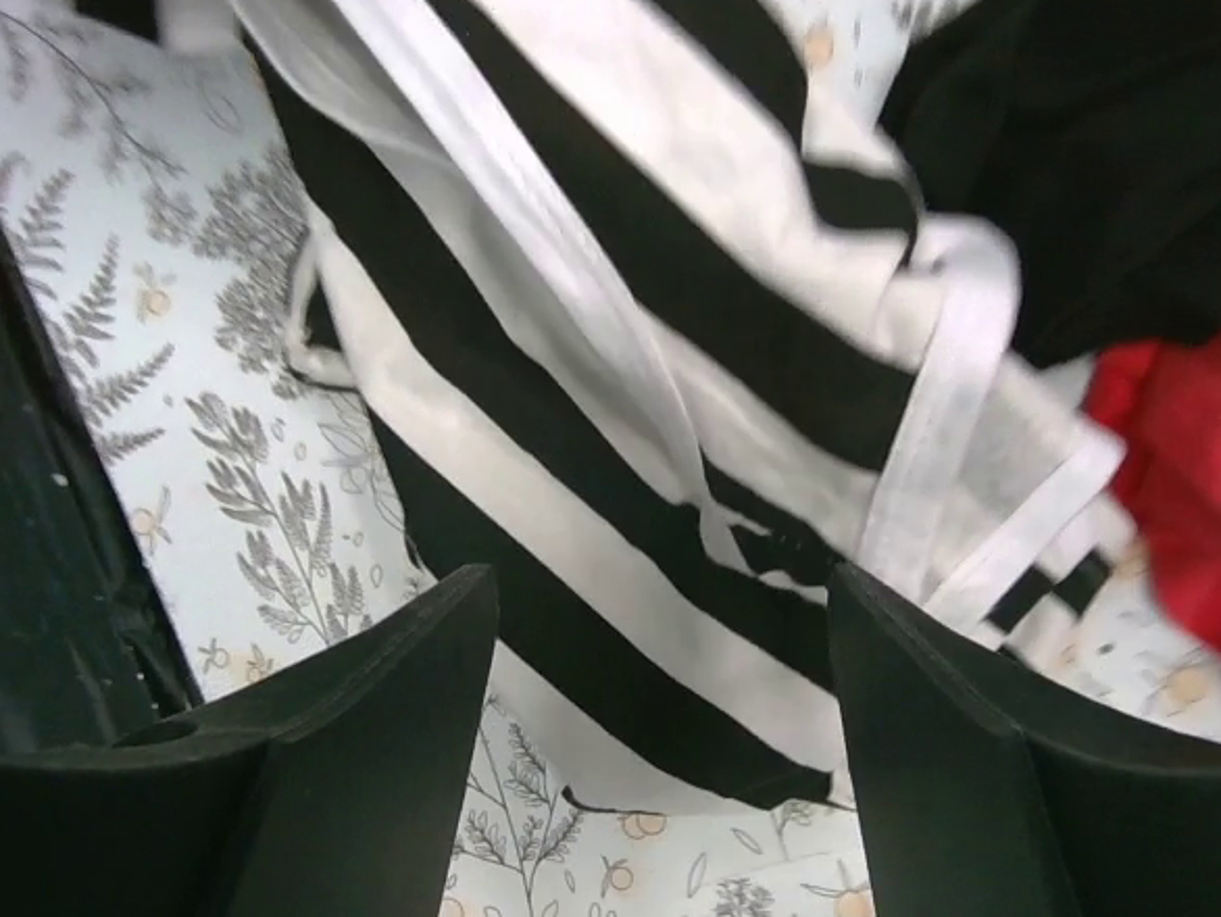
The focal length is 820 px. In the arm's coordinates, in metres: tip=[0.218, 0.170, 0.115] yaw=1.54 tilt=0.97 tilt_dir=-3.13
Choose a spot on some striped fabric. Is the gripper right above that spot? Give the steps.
Striped fabric: pixel (659, 332)
Spot straight below the gripper: (671, 577)
Error right in the image ≈ 0.000 m
Error up in the image ≈ 0.045 m
Image right, in the arm's axes = (cos(yaw), sin(yaw)) = (cos(1.54), sin(1.54)) = (0.031, 1.000)
Image up, in the arm's axes = (-sin(yaw), cos(yaw)) = (-1.000, 0.031)
Move = error right * image right + error up * image up = 0.000 * (0.031, 1.000) + 0.045 * (-1.000, 0.031) = (-0.045, 0.001) m
Target = tip + move = (0.218, 0.170) + (-0.045, 0.001) = (0.173, 0.171) m
Distance to move = sqrt((-0.045)^2 + 0.001^2) = 0.045 m
Lined up (within 0.02 m)? 0.045 >= 0.02, so no
